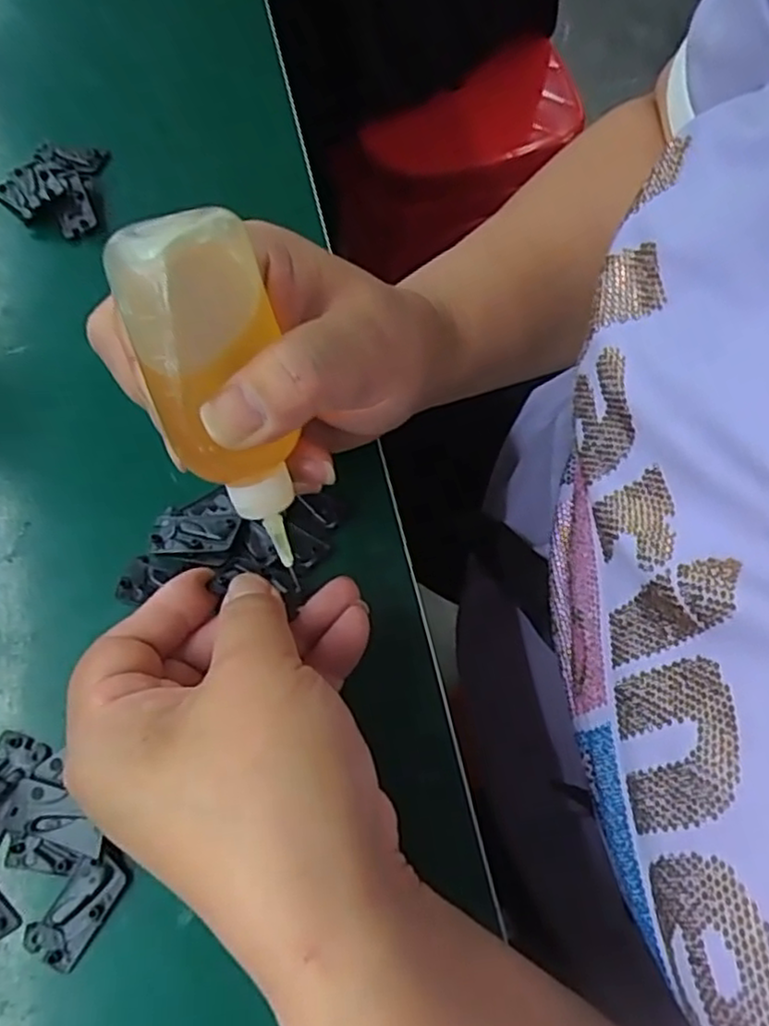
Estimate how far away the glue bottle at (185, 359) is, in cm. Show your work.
Edges: (171, 214), (290, 571)
Physical span ~ 11.1 cm
Span in pixels = sqrt((290 - 171)**2 + (571 - 214)**2) = 376 px
Focal length ~ 720 px
Depth = focal length * physical span / span in pixels = 720 * 11.1 / 376 = 21.3 cm
